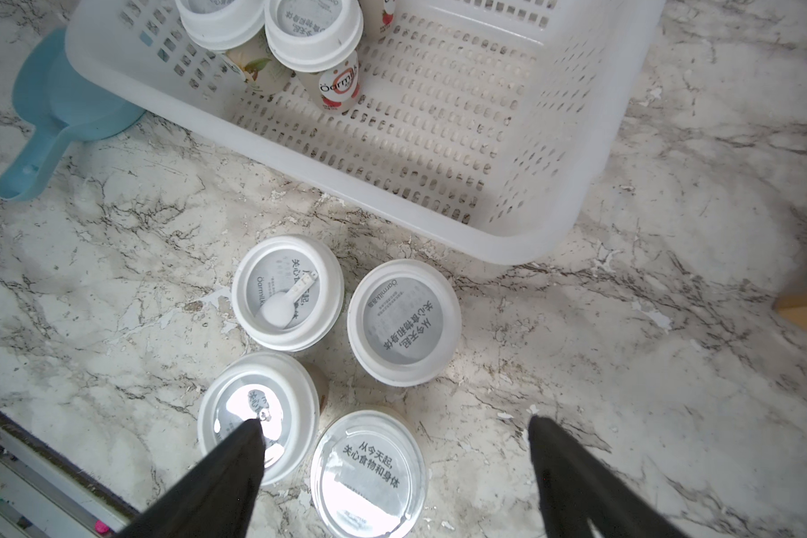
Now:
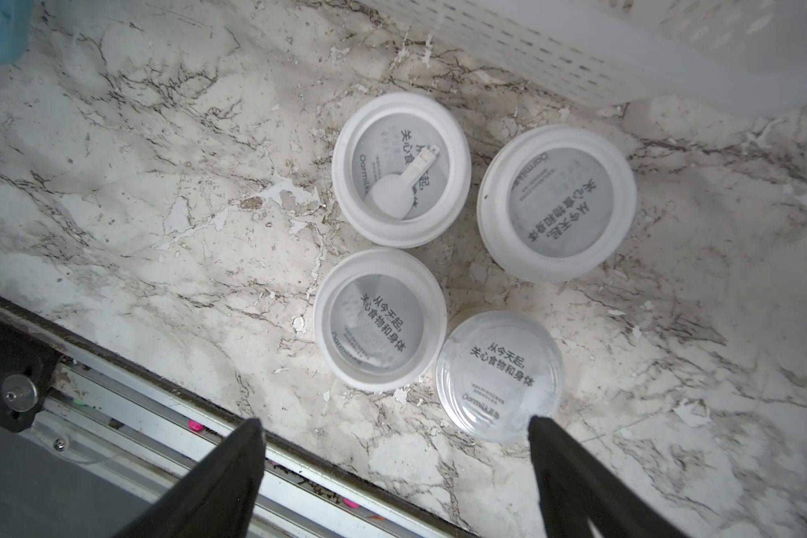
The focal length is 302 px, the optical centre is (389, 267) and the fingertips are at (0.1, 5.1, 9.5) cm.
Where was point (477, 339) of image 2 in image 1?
[350, 438]
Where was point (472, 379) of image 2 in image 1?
[345, 479]
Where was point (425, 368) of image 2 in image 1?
[295, 465]
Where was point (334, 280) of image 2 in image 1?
[220, 379]
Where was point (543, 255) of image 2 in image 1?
[389, 361]
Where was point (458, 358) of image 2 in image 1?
[332, 456]
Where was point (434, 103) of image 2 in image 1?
[312, 243]
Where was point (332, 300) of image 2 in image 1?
[216, 398]
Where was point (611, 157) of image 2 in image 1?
[435, 286]
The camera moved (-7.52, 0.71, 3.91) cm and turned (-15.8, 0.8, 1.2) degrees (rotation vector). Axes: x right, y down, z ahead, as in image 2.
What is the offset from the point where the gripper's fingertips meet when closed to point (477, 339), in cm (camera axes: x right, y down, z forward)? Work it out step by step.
Match in image 1: (350, 438)
Lens distortion: small
Without the rotation = (350, 438) rotated by (15.8, -0.8, -1.2) degrees = (352, 342)
Parallax in x = 352 - 477 = -125 px
Pixels from centre = 352 - 389 = -37 px
Depth = (focal length * move right - pixels from centre * move ahead) / parallax = (302 * (-7.52) - (-37) * 3.91) / (-125) = (-2271.04 - (-144.67)) / (-125) = -2126.37 / (-125) = 17.0 cm
Right of the camera: about 5.0 cm
Down from the camera: about 3.8 cm
Offset = (right, down, depth) - fingertips = (5.0, 3.8, 17.0) - (0.1, 5.1, 9.5) = (4.9, -1.3, 7.5) cm
Between the fingers? no
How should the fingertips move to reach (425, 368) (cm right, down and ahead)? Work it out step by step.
Match in image 1: (295, 465)
Lens distortion: small
Without the rotation = (295, 465) rotated by (15.8, -0.8, -1.2) degrees = (305, 364)
Parallax in x = 305 - 425 = -120 px
Pixels from centre = 305 - 389 = -84 px
Depth = (focal length * move right - pixels from centre * move ahead) / parallax = (302 * (-7.52) - (-84) * 3.91) / (-120) = (-2271.04 - (-328.44)) / (-120) = -1942.6 / (-120) = 16.2 cm
Right of the camera: about 1.9 cm
Down from the camera: about 5.0 cm
Offset = (right, down, depth) - fingertips = (1.9, 5.0, 16.2) - (0.1, 5.1, 9.5) = (1.8, -0.1, 6.7) cm
Between the fingers? no
